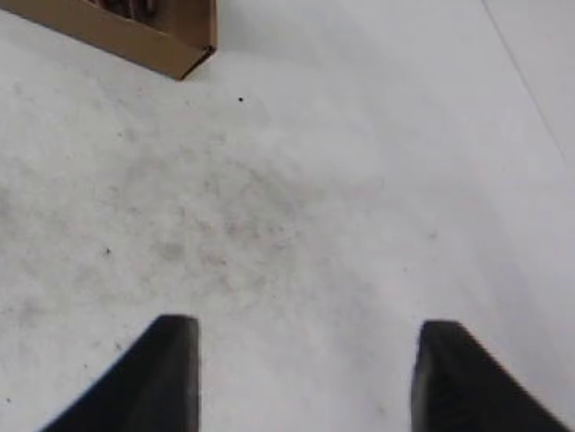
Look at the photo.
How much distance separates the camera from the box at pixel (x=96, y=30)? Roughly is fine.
It's roughly 0.49 m from the lens.

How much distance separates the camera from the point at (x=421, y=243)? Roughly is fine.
It's roughly 0.62 m from the lens.

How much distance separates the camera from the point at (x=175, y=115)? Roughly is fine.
It's roughly 0.52 m from the lens.

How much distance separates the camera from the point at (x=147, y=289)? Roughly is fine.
It's roughly 0.44 m from the lens.

